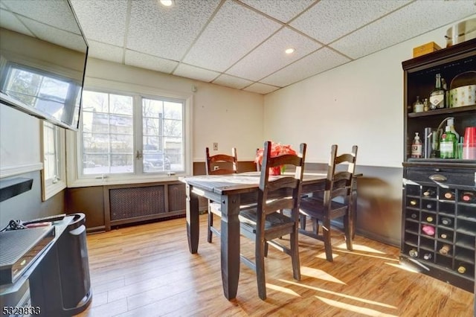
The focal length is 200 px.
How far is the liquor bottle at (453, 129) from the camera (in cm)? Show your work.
Edges: (450, 117), (458, 141)
Actual size ~ 22.2 cm
Apparent size = sqrt((458 - 450)**2 + (141 - 117)**2) = 25 px
Distance from the camera = focal length * actual size / apparent size = 200 * 22.2 / 25 = 177.6 cm
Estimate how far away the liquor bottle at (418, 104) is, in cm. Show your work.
Edges: (417, 96), (417, 112)
Actual size ~ 15.8 cm
Apparent size = 112 - 96 = 16 px
Distance from the camera = focal length * actual size / apparent size = 200 * 15.8 / 16 = 197.5 cm
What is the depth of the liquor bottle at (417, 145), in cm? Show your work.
Edges: (417, 132), (416, 158)
Actual size ~ 24.6 cm
Apparent size = sqrt((417 - 416)**2 + (158 - 132)**2) = 26 px
Distance from the camera = focal length * actual size / apparent size = 200 * 24.6 / 26 = 189.2 cm
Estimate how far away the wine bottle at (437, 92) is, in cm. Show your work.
Edges: (436, 74), (437, 108)
Actual size ~ 31.1 cm
Apparent size = sqrt((437 - 436)**2 + (108 - 74)**2) = 34 px
Distance from the camera = focal length * actual size / apparent size = 200 * 31.1 / 34 = 182.9 cm
